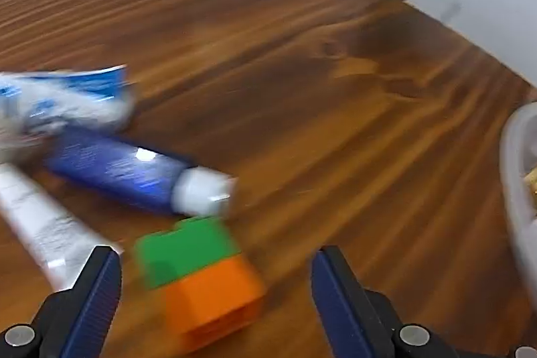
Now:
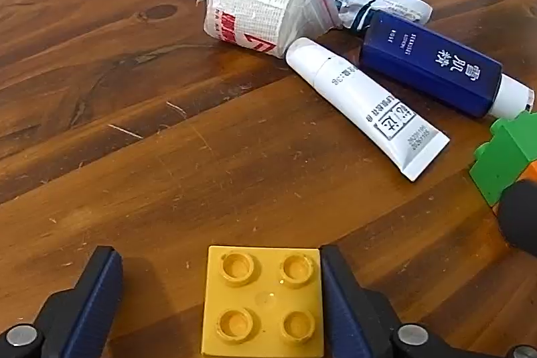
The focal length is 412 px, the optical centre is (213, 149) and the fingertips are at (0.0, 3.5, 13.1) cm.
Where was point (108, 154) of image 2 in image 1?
out of view
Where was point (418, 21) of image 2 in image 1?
[110, 125]
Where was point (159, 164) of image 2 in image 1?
out of view
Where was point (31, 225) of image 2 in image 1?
out of view
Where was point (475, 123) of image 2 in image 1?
[168, 222]
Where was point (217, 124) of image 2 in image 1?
out of view
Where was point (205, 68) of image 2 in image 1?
out of view
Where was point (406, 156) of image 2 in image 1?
[64, 275]
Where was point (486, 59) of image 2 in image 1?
[164, 160]
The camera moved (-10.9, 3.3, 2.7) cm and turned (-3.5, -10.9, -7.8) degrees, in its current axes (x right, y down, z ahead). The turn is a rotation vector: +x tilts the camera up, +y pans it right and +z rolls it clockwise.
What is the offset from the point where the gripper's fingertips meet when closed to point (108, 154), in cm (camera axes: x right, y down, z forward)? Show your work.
Same point in image 1: out of view, so can't triangulate
Depth ≈ 15.5 cm
Right of the camera ≈ -4.1 cm
Down from the camera ≈ 0.2 cm
Offset = (right, down, depth) - fingertips = (-4.1, 0.2, 15.5) - (0.0, 3.5, 13.1) = (-4.1, -3.3, 2.4) cm
Between the fingers? no
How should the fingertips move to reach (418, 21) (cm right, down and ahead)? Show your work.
Same point in image 1: (110, 125)
Lens distortion: too large to triangulate
Depth ≈ 17.7 cm
Right of the camera ≈ 10.0 cm
Down from the camera ≈ -6.2 cm
Offset = (right, down, depth) - fingertips = (10.0, -6.2, 17.7) - (0.0, 3.5, 13.1) = (10.0, -9.7, 4.6) cm
Between the fingers? no
